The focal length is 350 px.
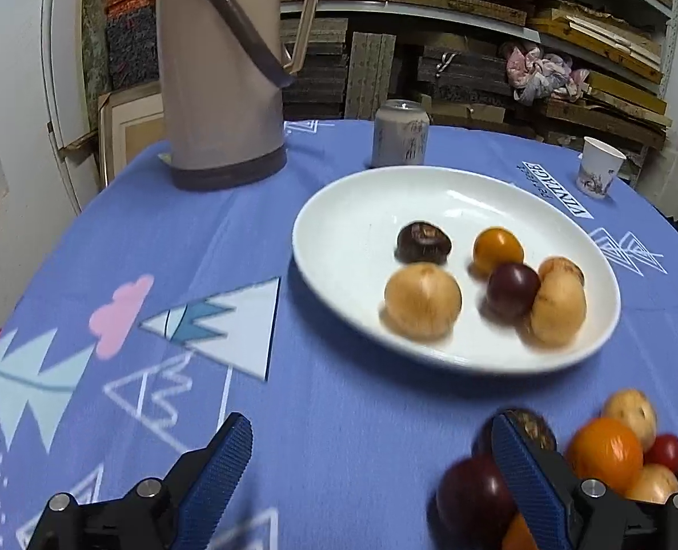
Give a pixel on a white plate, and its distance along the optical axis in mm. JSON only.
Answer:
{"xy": [349, 208], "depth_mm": 308}

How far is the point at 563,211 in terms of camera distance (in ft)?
1.235

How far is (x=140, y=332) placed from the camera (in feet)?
0.727

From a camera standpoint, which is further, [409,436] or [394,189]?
[394,189]

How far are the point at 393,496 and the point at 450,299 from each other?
0.361 feet

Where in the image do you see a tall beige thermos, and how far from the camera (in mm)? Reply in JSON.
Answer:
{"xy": [223, 60], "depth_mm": 306}

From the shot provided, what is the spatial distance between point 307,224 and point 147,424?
0.177 m

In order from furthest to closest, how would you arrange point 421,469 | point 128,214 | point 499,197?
point 128,214
point 499,197
point 421,469

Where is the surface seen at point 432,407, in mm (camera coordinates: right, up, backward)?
(51, -72, -178)

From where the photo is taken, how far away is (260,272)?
0.270 metres

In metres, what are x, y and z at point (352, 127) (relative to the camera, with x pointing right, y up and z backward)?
(0.017, 0.249, -0.555)

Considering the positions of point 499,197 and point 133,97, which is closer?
point 499,197

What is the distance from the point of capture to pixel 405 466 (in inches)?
5.95

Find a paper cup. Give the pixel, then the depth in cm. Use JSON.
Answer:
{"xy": [600, 168], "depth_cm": 39.9}

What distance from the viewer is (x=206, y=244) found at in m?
0.304

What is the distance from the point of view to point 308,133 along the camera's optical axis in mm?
533

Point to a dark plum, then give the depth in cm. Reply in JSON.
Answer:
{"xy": [512, 289], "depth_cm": 19.9}

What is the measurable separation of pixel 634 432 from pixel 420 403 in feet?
0.396

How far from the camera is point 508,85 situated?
1.134 metres

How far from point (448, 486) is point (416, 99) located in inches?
58.71

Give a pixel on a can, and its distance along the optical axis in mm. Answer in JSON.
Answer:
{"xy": [401, 134], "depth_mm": 375}

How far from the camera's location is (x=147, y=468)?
0.478 feet
